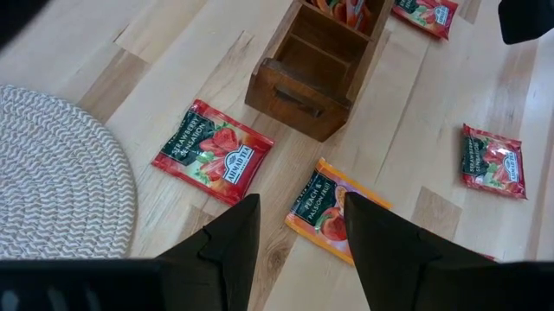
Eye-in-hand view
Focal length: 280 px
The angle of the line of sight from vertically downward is 20°.
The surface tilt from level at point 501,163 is 1°.
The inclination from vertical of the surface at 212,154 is 86°.
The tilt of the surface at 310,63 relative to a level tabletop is 5°.
